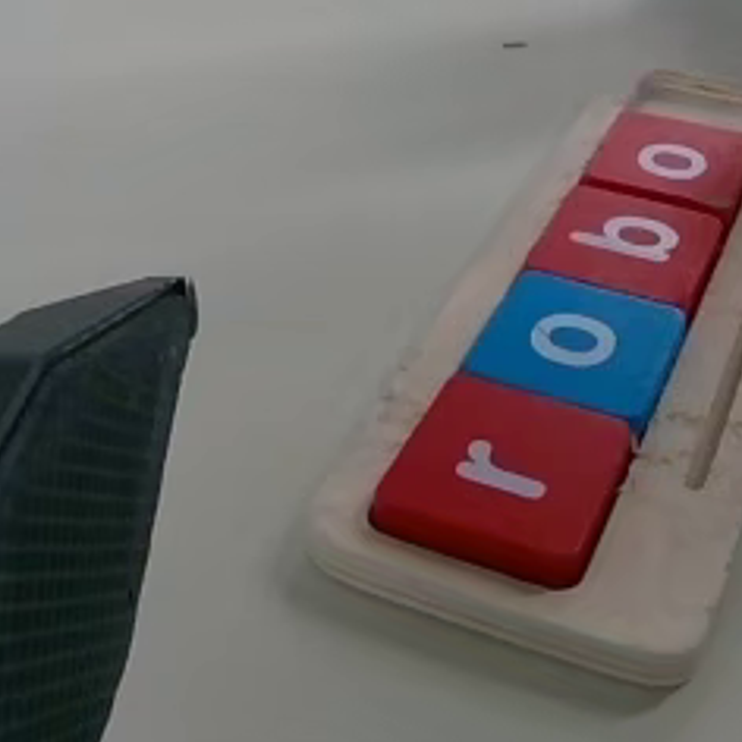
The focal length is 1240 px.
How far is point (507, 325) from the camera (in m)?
0.201
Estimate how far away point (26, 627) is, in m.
0.069
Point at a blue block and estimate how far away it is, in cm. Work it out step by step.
Position in the image: (586, 347)
Edge pixels: (496, 314), (668, 375)
Span in the image = sqrt((668 - 496)^2 + (375 - 314)^2) = 182 px
True span ≈ 3.0 cm
Distance from the camera = focal length * true span / span in the image = 1240 * 3.0 / 182 = 20.4 cm
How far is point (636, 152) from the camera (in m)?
0.255
